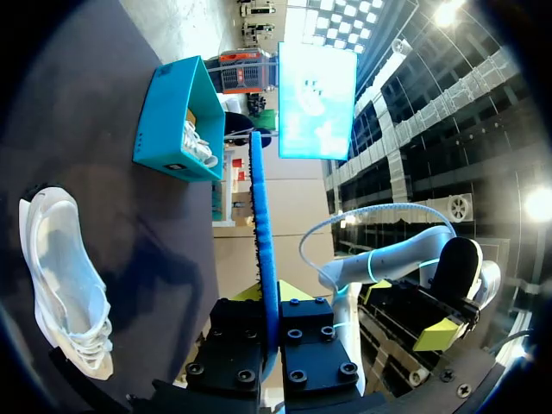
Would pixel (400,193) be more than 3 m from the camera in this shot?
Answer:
yes
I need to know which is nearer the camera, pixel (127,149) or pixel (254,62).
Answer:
pixel (127,149)
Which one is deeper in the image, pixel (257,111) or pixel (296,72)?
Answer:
pixel (257,111)
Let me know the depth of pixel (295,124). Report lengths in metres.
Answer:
about 1.4 m
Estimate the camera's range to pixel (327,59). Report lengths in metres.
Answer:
about 1.0 m
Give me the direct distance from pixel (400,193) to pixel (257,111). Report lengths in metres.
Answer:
about 6.8 m
